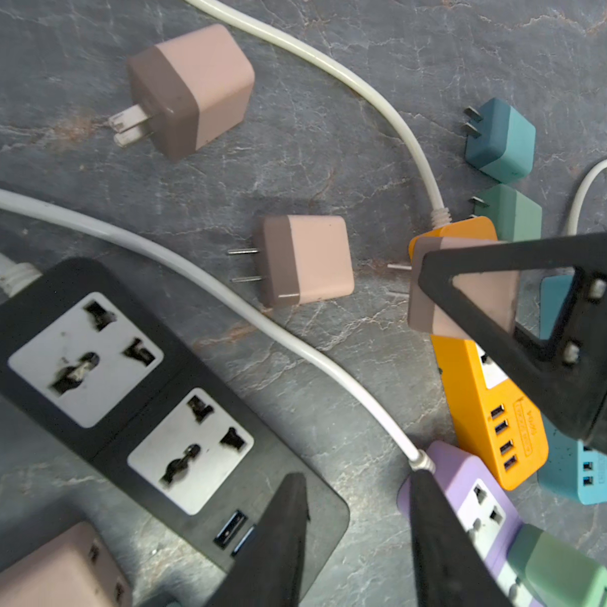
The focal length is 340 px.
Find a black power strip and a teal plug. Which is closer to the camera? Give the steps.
Black power strip: pixel (71, 348), depth ≈ 12.1 cm
Teal plug: pixel (499, 153), depth ≈ 24.0 cm
Comparison: 12.1 < 24.0
Closer to the camera: black power strip
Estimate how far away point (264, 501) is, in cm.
14.6
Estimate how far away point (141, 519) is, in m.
0.15
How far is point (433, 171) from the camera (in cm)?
24.5
